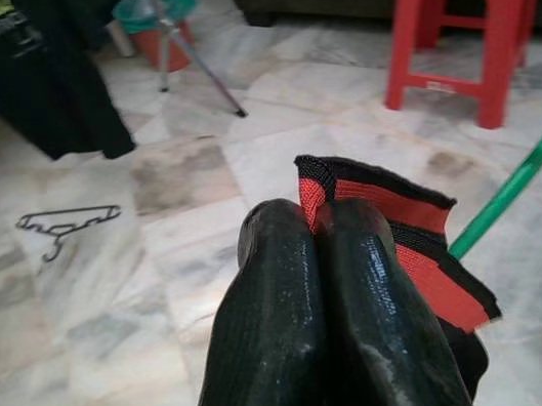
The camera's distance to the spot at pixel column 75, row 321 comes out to 104 centimeters.
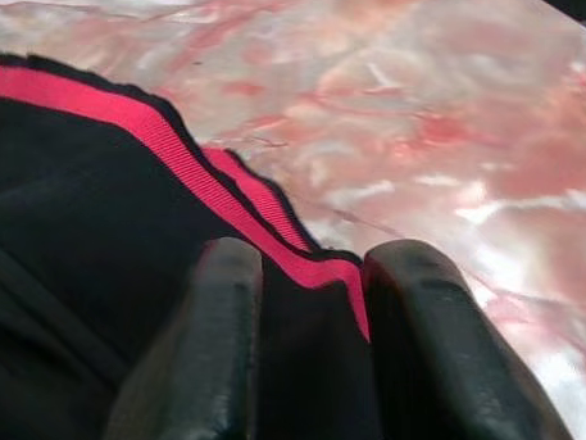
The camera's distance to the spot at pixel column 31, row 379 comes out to 13 centimeters.
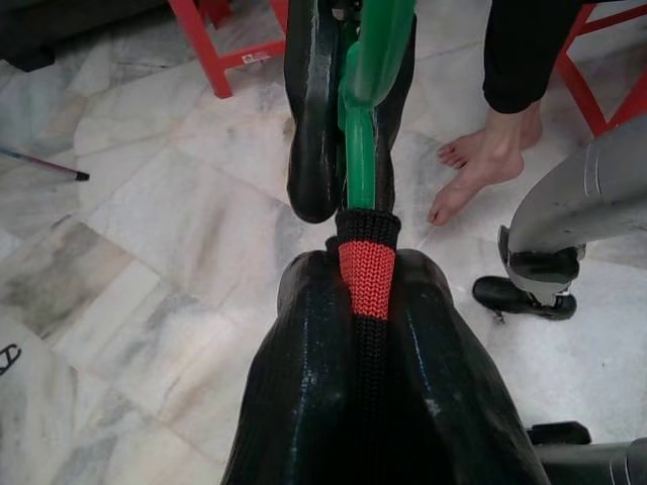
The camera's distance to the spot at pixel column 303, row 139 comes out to 10 centimeters.
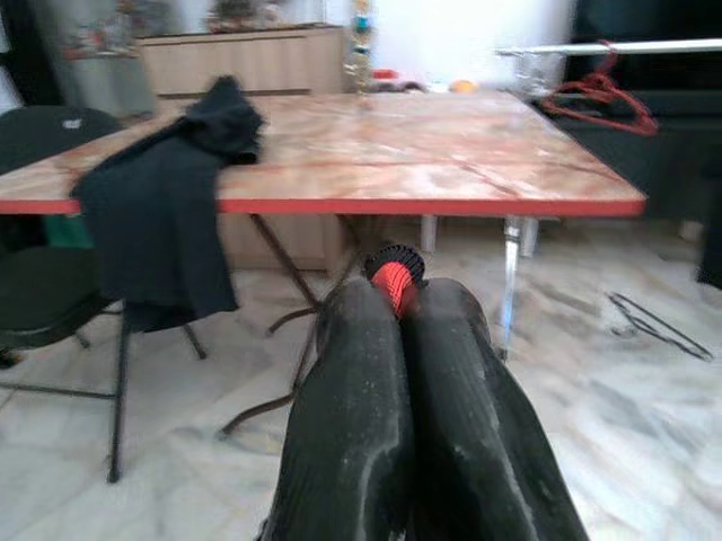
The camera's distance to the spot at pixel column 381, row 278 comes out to 10 centimeters.
